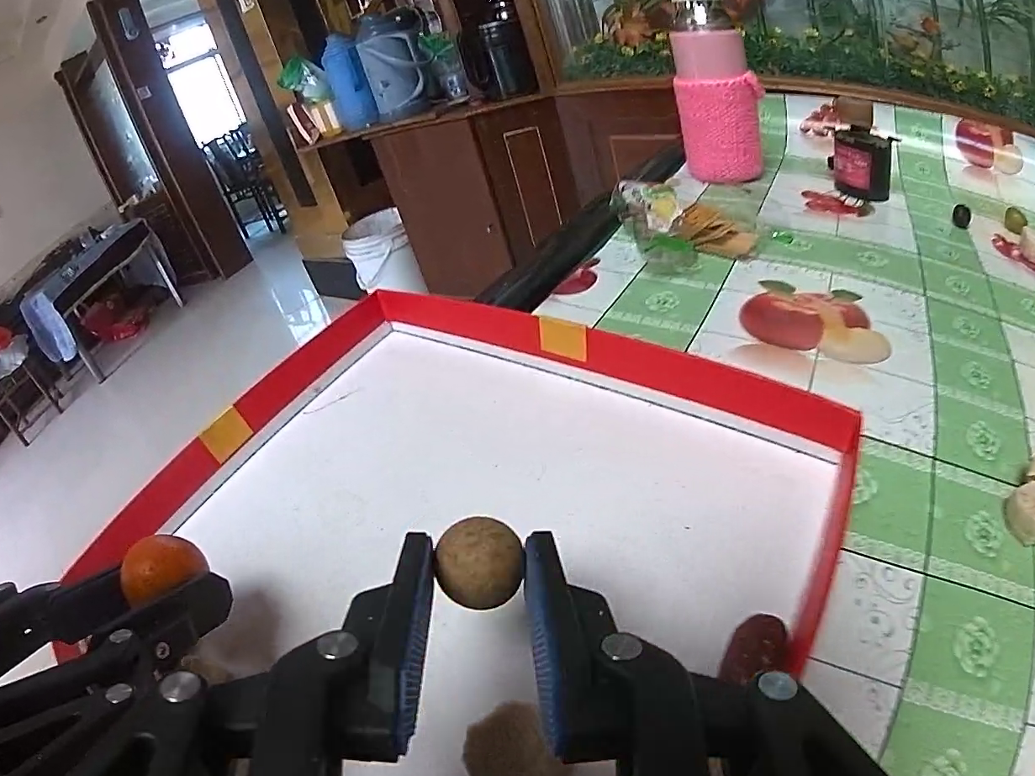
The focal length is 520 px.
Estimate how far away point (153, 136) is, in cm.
256.1
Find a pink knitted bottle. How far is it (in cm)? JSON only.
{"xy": [720, 95], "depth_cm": 33.9}
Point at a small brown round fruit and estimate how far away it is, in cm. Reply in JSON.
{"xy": [477, 557], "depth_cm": 10.7}
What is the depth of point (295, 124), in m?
1.625
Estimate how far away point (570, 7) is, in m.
1.057
